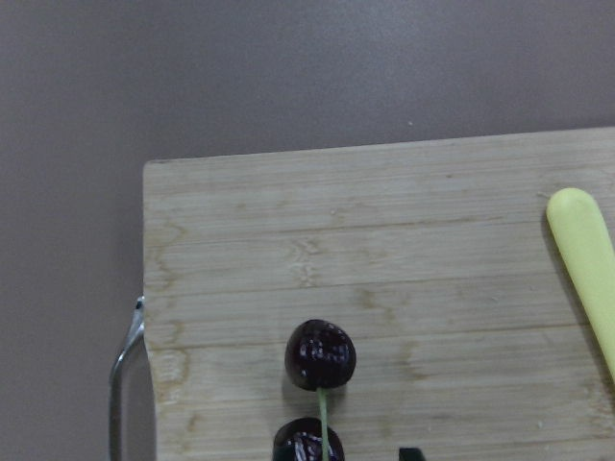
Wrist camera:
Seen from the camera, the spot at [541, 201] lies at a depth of 20.0 centimetres.
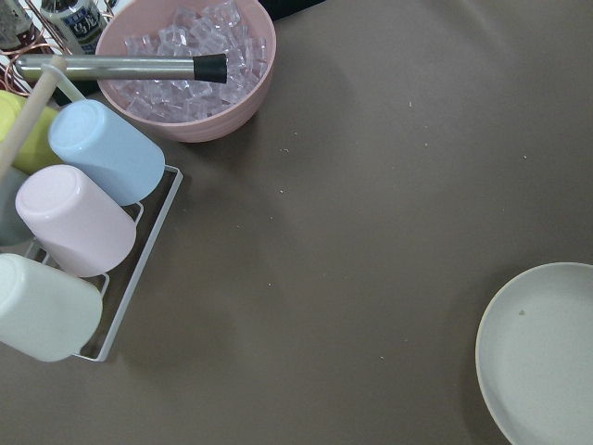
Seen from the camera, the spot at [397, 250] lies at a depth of 47.5 centimetres.
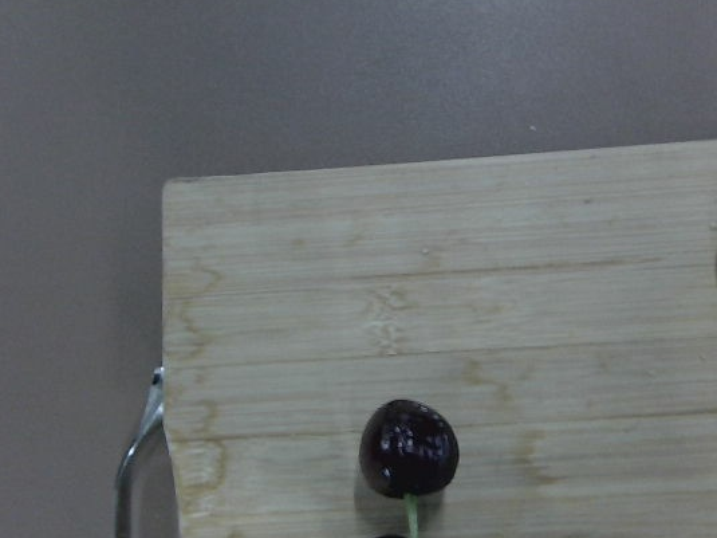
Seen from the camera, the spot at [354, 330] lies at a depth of 20.0 centimetres.
